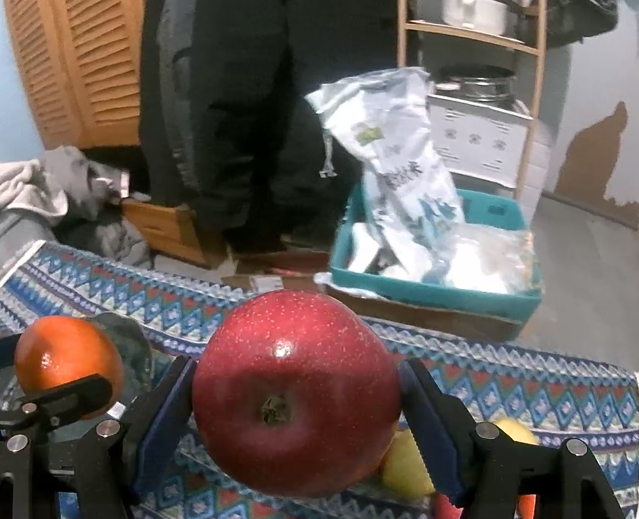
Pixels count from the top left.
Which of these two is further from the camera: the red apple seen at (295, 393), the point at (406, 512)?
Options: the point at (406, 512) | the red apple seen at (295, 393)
the point at (406, 512)
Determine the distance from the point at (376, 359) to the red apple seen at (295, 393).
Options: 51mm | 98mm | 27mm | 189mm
27mm
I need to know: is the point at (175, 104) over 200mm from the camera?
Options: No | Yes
Yes
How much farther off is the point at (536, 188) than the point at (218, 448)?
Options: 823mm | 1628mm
823mm
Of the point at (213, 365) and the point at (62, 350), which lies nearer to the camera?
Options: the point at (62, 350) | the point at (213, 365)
the point at (213, 365)
